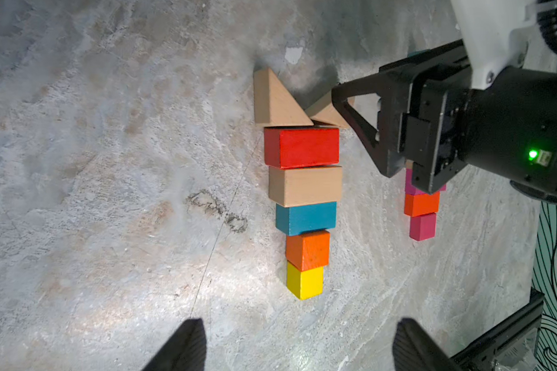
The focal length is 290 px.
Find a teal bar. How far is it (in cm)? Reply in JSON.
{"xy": [305, 217], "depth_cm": 25.2}
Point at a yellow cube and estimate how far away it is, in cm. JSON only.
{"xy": [305, 282], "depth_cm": 25.9}
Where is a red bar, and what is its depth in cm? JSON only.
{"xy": [301, 148], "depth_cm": 23.7}
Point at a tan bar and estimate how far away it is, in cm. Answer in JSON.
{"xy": [305, 187], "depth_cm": 24.4}
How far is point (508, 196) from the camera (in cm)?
48.5
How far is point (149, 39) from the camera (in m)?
0.197
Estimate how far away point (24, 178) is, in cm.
17.2
